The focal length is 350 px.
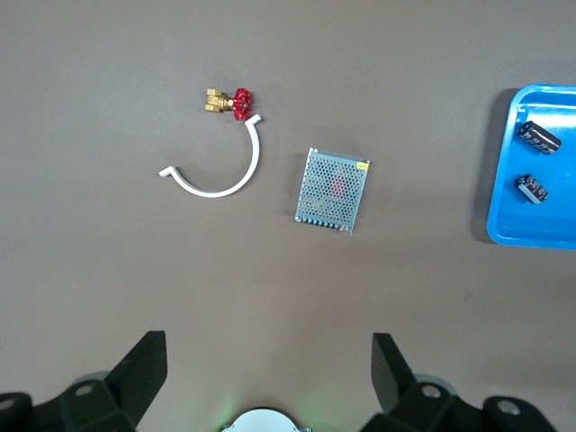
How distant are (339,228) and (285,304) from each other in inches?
7.22

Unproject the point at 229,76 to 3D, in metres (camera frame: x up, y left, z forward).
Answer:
(0.239, 0.102, 0.581)

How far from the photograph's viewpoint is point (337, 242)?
63.5cm

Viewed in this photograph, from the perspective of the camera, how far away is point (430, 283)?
647mm

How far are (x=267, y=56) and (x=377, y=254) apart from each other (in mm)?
392

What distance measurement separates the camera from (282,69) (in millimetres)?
576

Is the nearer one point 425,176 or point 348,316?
point 425,176

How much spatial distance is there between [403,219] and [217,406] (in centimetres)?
53.2

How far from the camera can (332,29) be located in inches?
22.09

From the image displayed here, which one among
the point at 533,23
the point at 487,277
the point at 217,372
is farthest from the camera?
the point at 217,372

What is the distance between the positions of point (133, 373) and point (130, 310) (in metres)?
0.625

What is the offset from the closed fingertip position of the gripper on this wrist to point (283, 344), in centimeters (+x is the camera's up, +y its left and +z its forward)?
(-18.1, 0.5, 51.7)

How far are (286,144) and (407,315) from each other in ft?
1.283

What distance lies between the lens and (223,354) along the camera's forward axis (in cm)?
68.9

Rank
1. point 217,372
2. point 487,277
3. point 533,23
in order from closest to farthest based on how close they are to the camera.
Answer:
point 533,23 < point 487,277 < point 217,372

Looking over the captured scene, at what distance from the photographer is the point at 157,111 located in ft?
1.956

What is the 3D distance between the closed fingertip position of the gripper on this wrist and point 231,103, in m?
0.483

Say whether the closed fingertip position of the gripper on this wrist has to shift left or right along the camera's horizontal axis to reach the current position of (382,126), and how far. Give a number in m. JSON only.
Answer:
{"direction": "right", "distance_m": 0.165}

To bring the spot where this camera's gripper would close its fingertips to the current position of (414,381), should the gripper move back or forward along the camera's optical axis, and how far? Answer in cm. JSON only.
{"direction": "back", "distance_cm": 4.8}

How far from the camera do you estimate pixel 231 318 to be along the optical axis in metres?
0.673

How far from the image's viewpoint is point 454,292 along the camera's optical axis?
2.131 feet

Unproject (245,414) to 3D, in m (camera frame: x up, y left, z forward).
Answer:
(-0.395, 0.093, 0.704)

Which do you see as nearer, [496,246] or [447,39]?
[447,39]

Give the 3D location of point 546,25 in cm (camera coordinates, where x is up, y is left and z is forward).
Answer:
(30.9, -40.7, 55.1)

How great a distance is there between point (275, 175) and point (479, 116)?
358 mm

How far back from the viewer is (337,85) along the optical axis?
579 millimetres

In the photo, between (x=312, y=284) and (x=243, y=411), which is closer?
(x=312, y=284)
